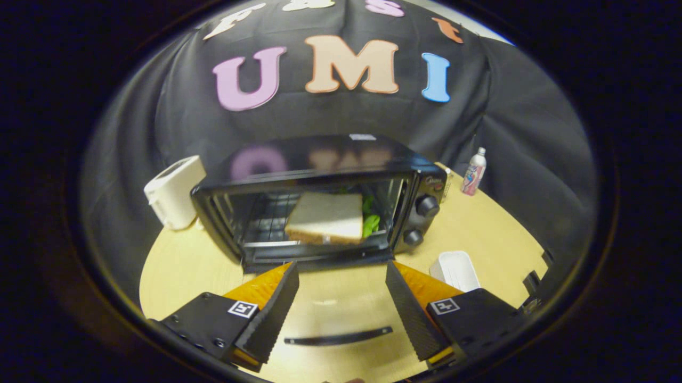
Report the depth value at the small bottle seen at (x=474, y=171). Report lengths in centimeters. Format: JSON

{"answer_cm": 44.1}

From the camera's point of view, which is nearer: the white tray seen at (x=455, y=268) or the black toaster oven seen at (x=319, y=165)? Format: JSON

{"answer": "black toaster oven"}

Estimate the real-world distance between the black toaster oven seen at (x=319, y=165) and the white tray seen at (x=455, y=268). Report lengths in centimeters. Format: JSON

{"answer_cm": 28.6}

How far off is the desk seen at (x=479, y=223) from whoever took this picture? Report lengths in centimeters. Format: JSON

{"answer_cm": 36.6}

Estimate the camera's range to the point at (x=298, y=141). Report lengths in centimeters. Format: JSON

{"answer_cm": 29.8}

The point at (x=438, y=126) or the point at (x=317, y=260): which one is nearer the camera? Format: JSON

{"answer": "point at (x=317, y=260)"}

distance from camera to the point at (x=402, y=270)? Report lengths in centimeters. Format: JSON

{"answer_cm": 12.0}

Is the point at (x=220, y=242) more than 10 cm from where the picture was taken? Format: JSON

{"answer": true}

